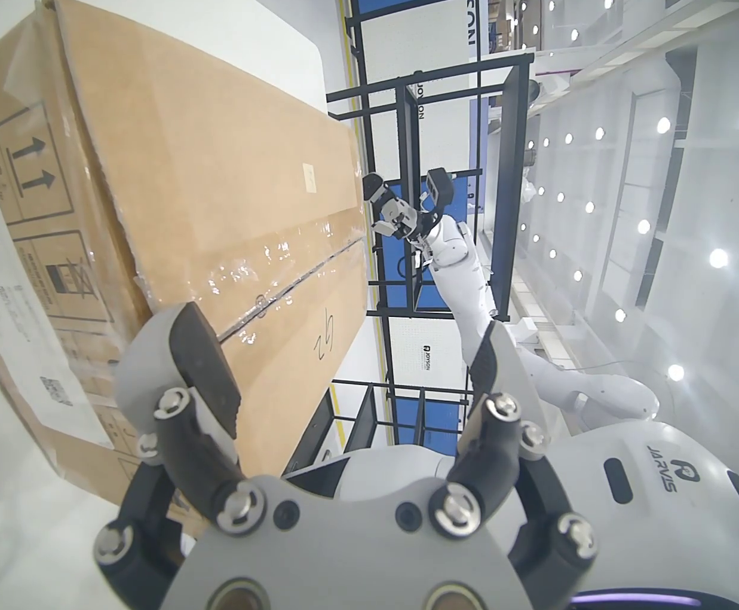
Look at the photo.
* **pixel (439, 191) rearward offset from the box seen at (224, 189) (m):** 0.37
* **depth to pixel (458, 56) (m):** 2.39
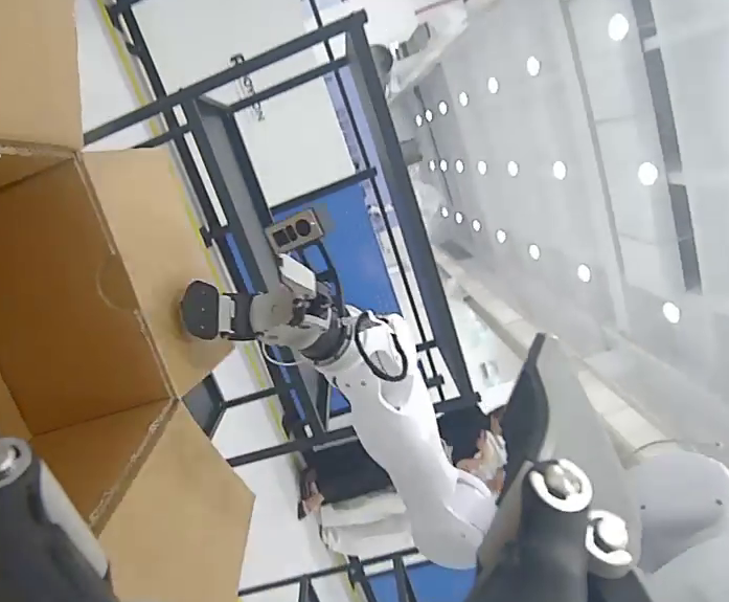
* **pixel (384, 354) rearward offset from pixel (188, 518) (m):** 0.21
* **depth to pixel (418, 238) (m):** 1.06
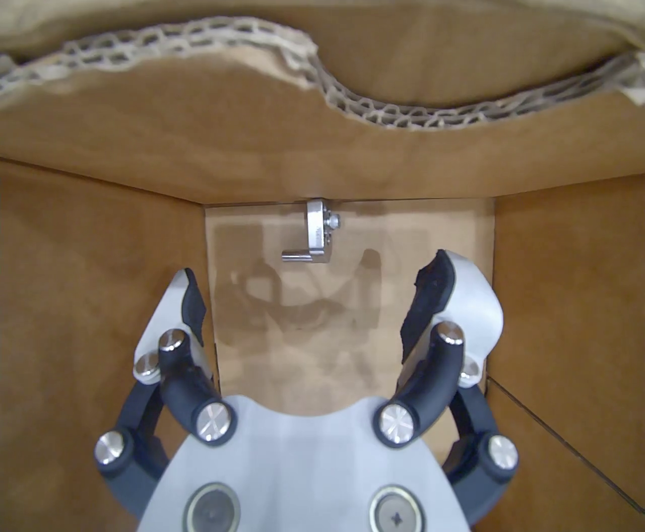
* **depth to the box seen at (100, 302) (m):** 0.10
